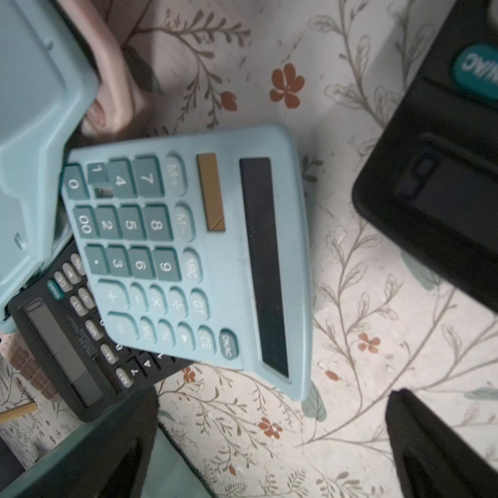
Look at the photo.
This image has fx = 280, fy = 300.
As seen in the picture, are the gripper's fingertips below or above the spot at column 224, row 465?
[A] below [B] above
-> [B] above
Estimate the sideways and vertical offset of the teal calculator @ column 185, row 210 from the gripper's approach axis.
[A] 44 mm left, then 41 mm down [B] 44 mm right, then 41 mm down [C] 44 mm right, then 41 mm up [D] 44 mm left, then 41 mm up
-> [D] 44 mm left, then 41 mm up
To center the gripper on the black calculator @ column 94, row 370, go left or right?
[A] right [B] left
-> [B] left
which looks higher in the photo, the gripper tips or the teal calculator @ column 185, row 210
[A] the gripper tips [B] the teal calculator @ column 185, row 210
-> [B] the teal calculator @ column 185, row 210
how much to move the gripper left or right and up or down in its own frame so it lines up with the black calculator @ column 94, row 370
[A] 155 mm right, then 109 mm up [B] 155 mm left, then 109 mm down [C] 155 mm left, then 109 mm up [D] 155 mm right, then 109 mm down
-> [B] 155 mm left, then 109 mm down
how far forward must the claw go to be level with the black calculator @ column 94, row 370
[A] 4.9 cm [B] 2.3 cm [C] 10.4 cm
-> [C] 10.4 cm
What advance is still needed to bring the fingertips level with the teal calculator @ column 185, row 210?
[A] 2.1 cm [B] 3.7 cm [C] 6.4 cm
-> [C] 6.4 cm
